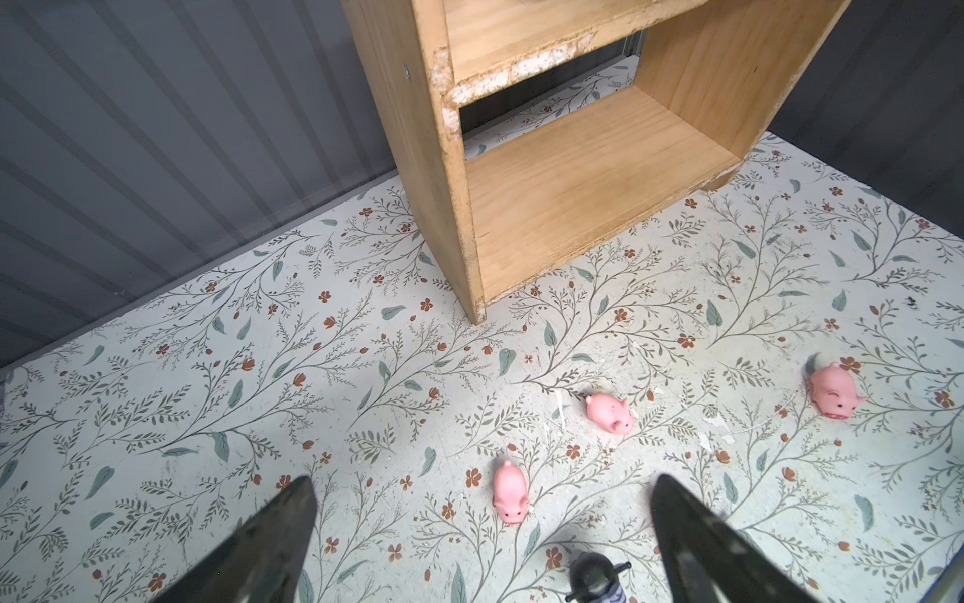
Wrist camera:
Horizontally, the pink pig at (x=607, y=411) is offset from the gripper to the right.
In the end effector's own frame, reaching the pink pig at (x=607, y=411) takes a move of 5.0 inches right, 6.1 inches down and 7.6 inches forward.
